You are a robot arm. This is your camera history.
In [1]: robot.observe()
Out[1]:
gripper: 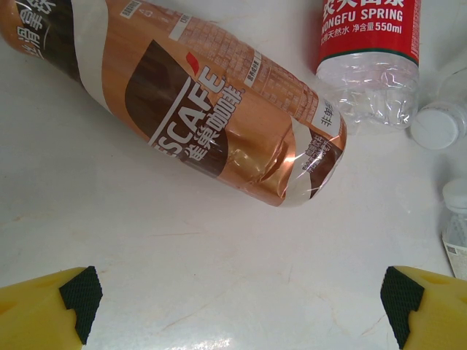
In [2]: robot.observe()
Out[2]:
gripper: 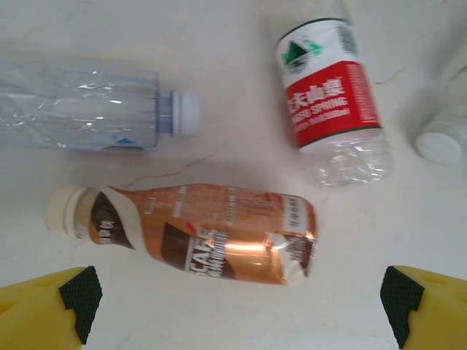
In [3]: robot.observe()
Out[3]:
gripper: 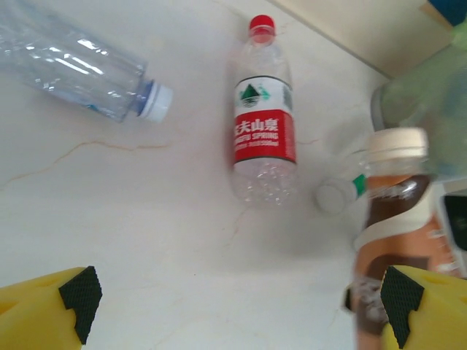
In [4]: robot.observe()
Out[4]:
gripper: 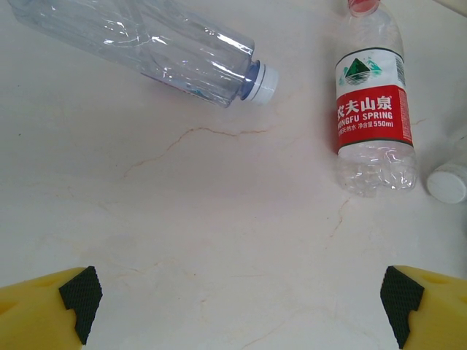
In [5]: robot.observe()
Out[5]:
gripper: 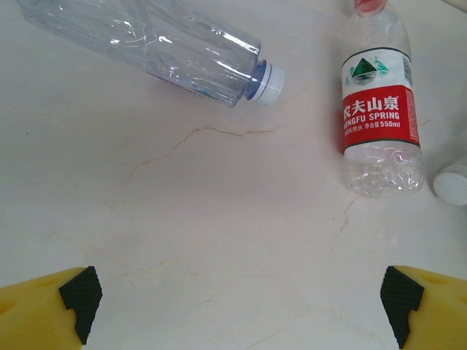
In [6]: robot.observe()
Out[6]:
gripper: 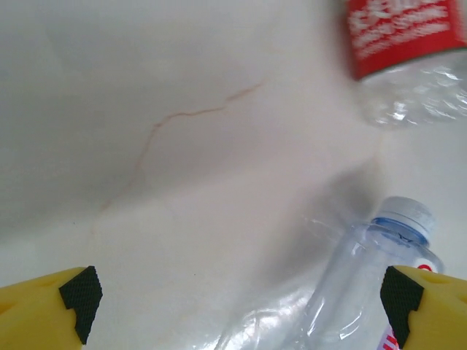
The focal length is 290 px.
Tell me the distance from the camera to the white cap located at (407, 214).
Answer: 17.5 centimeters
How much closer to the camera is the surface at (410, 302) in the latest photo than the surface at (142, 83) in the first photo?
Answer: 2.1 centimeters
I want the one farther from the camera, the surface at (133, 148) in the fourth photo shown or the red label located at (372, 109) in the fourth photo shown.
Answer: the red label located at (372, 109) in the fourth photo shown
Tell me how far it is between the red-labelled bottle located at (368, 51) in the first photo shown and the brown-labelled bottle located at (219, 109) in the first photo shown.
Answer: 11.2 centimeters
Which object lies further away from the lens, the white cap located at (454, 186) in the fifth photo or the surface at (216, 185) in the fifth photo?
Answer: the white cap located at (454, 186) in the fifth photo
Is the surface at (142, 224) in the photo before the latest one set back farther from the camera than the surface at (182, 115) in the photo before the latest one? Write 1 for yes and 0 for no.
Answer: 0
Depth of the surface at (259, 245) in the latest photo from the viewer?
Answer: 17.3 centimeters
